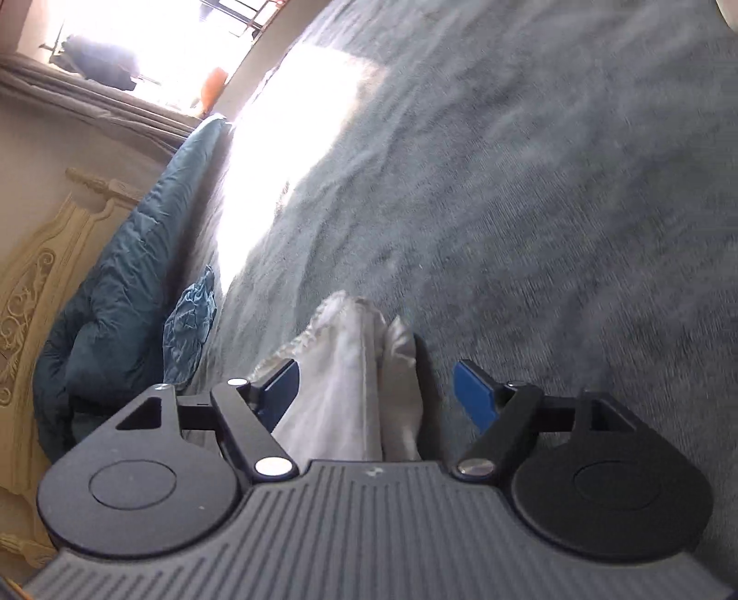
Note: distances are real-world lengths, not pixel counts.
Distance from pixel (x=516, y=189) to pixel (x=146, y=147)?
approx 185.1 cm
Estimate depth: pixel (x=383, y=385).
16.5 cm from the camera.
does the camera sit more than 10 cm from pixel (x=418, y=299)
yes
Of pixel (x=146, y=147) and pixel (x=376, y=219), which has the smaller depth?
Pixel (x=376, y=219) is closer to the camera.
